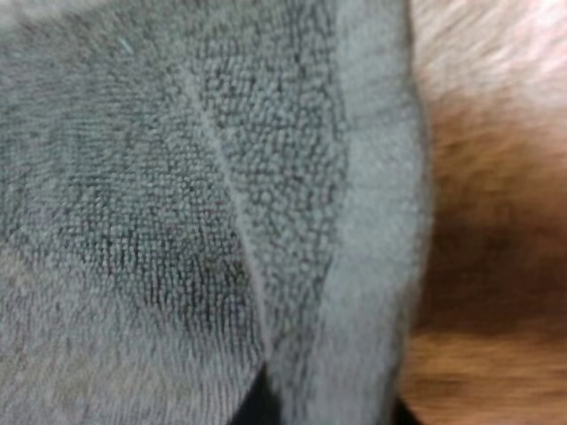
(1) Camera-wise, the spot at pixel (x=23, y=73) or the spot at pixel (x=174, y=118), which is closer?
Solution: the spot at pixel (x=174, y=118)
(2) is the camera less than 0.2 m away from the spot at pixel (x=112, y=275)
(yes/no)
Solution: yes
(3) Tell me if the spot at pixel (x=70, y=337) is nearer to the camera than 0.083 m. (yes/no)
Solution: no
